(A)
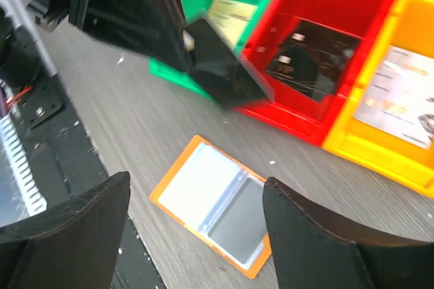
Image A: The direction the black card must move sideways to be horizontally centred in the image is left.
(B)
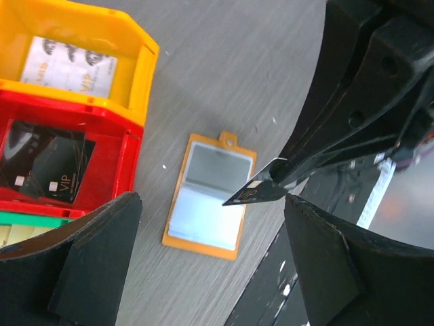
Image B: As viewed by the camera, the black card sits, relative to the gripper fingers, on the left.
